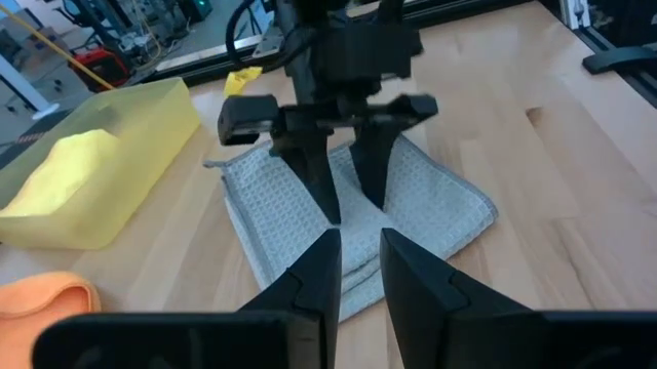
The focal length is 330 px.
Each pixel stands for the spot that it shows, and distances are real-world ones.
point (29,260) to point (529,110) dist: 57 cm
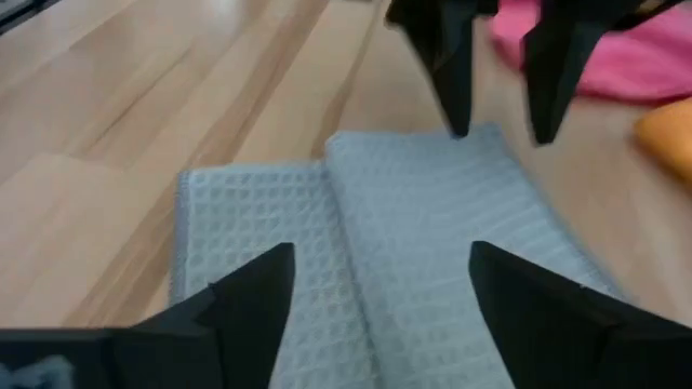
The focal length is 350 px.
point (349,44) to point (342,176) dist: 14 cm
